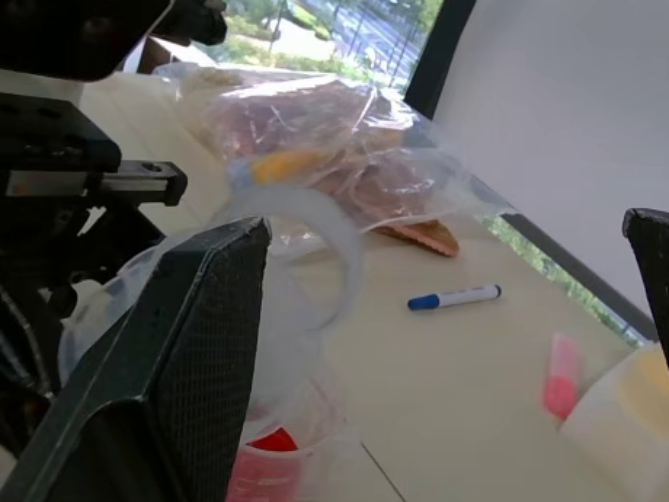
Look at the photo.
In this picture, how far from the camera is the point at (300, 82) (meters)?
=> 0.674 m
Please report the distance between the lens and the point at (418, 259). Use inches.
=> 23.9 in
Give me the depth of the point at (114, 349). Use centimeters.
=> 6.7 cm
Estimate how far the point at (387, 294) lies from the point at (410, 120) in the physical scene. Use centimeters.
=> 25.5 cm
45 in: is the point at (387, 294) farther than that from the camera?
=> No
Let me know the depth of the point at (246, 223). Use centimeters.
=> 10.1 cm
